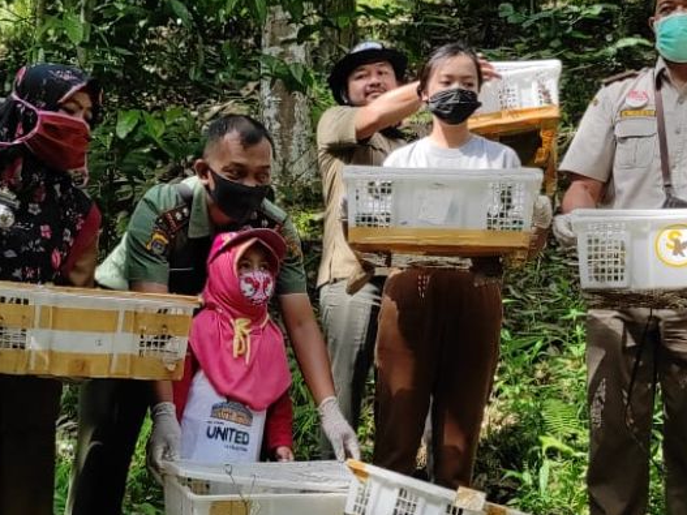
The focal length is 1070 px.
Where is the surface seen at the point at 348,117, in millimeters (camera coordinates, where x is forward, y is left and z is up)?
(4046, -17, 521)

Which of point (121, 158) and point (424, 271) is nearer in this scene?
point (424, 271)

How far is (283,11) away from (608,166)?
2199mm

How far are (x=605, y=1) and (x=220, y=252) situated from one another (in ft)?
21.6

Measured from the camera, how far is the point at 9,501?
3206 millimetres

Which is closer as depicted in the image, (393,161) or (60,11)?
(393,161)

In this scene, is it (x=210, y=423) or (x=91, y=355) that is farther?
(x=210, y=423)

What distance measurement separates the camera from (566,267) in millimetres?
6662

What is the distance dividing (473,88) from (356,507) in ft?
5.17

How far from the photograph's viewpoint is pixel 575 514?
14.6ft

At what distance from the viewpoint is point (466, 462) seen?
12.6 ft

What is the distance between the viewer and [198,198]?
3.51 metres

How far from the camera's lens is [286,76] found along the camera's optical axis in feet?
16.3

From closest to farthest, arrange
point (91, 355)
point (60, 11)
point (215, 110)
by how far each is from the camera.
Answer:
1. point (91, 355)
2. point (60, 11)
3. point (215, 110)

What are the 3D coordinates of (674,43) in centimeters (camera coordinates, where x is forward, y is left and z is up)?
(372, -112, 72)

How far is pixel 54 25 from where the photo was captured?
4.50 m

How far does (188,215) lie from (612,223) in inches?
53.2

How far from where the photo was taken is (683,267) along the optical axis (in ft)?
11.0

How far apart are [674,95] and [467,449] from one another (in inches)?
56.1

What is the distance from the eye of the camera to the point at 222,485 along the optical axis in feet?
10.3

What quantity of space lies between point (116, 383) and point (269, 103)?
304 cm

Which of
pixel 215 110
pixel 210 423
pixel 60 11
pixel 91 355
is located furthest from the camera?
pixel 215 110

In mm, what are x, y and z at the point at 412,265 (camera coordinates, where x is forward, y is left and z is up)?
(3513, -223, -27)
